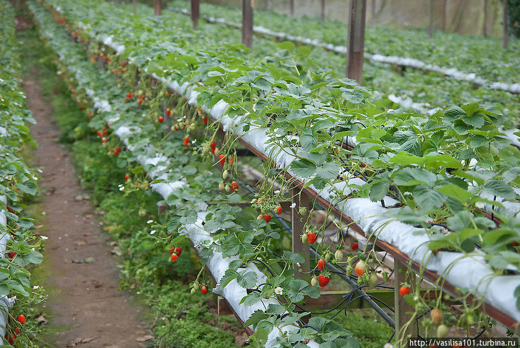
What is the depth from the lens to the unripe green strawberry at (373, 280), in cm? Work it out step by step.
Opposite edges: (375, 272), (372, 288)
Physical size parallel to the image plane ≈ 6.4 cm
Size in pixels = √((375 - 372)² + (288 - 272)²) = 16 px
Focal length ≈ 490 px
Distance from the camera = focal length × physical size / size in pixels = 490 × 6.4 / 16 = 196.0 cm
